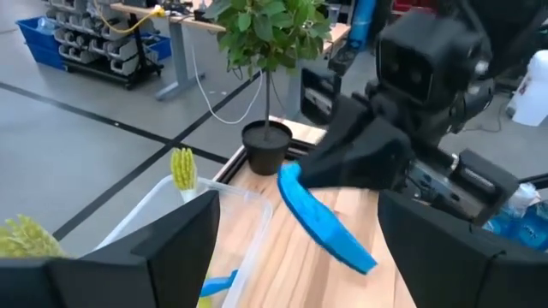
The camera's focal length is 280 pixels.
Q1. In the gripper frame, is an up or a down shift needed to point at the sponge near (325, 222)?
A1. down

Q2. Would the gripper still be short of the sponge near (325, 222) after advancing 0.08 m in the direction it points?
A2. no

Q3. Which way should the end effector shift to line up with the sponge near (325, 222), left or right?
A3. right

